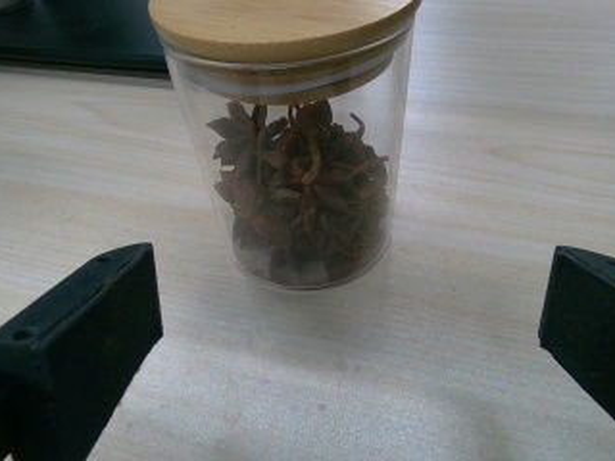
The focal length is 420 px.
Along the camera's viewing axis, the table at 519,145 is 0.190 m out.
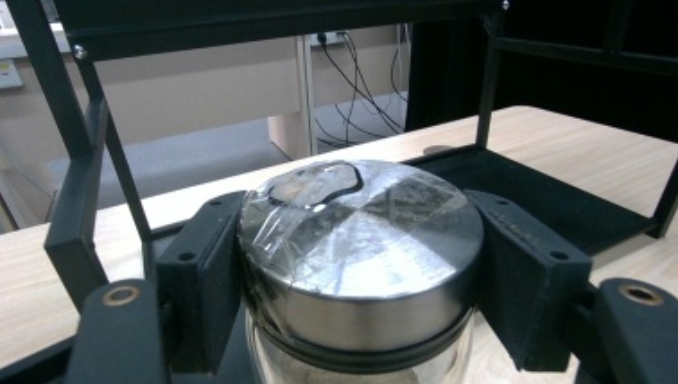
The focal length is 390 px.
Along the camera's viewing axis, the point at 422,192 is 0.082 m out.
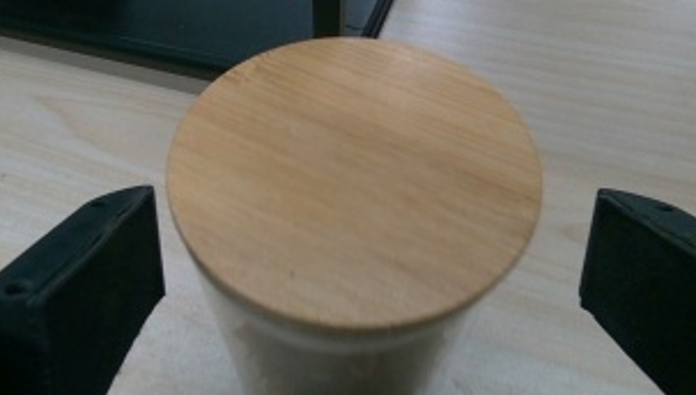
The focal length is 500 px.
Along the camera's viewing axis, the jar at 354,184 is 0.087 m out.
